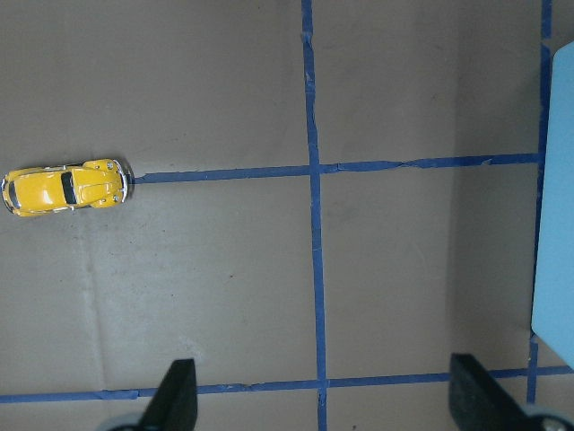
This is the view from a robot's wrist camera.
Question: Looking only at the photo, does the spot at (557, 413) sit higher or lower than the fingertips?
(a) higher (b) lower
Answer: (b) lower

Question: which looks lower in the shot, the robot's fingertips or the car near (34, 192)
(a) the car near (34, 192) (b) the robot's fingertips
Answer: (b) the robot's fingertips

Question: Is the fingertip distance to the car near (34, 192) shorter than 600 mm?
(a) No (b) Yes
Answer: (b) Yes

